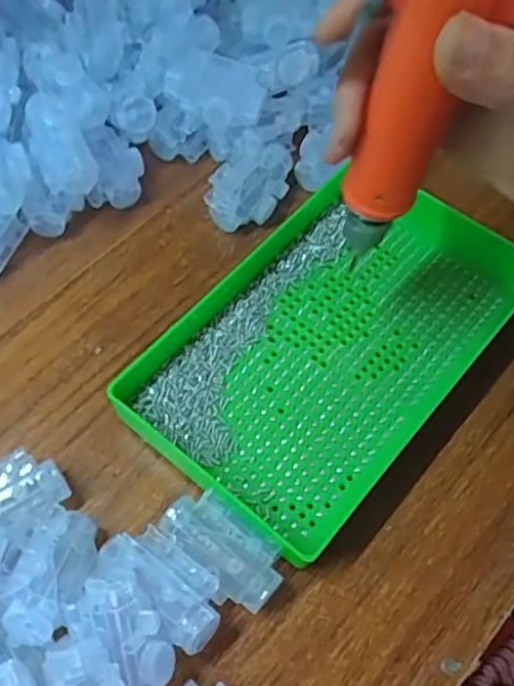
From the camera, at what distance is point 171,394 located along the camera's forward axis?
36.9 cm

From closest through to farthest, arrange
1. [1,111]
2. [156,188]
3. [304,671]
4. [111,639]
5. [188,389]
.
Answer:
[111,639], [304,671], [188,389], [1,111], [156,188]

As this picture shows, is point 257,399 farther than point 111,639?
Yes

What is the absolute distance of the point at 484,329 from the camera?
406 mm

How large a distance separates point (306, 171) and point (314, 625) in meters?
0.311

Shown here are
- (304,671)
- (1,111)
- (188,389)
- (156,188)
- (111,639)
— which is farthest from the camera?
(156,188)

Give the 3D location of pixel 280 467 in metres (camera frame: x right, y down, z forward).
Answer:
(0.013, 0.073, 0.356)

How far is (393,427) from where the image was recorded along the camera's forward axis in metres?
0.372

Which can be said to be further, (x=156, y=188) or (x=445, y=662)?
(x=156, y=188)

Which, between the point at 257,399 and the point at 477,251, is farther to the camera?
the point at 477,251

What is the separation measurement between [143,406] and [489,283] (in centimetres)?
23.8

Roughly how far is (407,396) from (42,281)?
0.838 feet

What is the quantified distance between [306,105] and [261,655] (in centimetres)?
38.8

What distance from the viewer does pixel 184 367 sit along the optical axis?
38.0 cm

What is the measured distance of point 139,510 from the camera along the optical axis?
0.351 m

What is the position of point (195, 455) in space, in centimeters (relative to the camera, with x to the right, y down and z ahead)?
(-3.6, 6.5, 35.3)

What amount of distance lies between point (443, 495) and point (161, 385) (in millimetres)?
179

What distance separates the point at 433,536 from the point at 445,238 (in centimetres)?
19.7

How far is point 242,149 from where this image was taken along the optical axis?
456 mm

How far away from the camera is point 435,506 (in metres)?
0.362

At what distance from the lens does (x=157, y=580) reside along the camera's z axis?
11.67 inches

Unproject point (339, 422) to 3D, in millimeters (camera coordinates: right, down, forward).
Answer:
(49, 48, 372)

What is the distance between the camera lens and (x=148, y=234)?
0.451 metres
